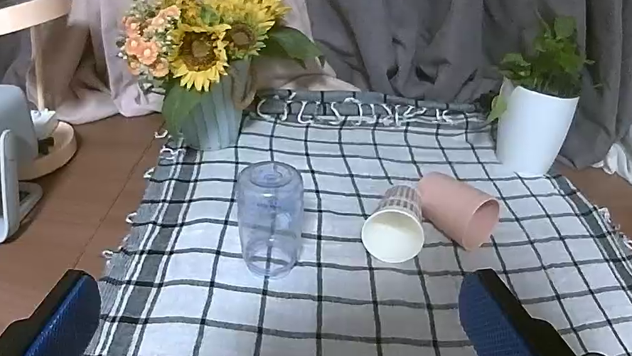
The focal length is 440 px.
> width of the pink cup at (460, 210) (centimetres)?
~6.8 centimeters
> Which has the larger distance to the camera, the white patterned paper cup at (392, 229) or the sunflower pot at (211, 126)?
the sunflower pot
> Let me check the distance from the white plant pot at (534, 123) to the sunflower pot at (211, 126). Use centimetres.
~52.9 centimeters
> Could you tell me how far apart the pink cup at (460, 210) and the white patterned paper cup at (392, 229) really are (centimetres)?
~9.2 centimeters
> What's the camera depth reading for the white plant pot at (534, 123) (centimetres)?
~61.5 centimeters
